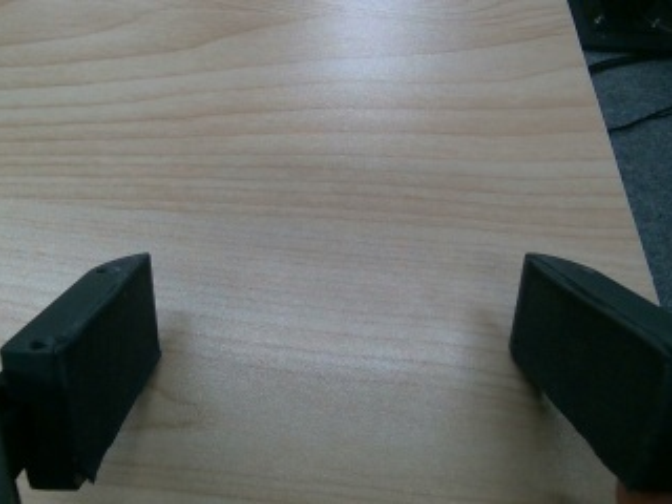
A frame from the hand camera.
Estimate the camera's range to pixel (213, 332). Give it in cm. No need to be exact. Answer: 10 centimetres
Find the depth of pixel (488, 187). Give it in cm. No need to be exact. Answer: 13 centimetres
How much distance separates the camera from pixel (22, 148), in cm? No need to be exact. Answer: 12 centimetres
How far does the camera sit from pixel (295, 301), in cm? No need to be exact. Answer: 11 centimetres
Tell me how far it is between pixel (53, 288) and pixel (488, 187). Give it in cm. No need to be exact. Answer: 11 centimetres
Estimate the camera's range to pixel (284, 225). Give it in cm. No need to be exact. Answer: 12 centimetres
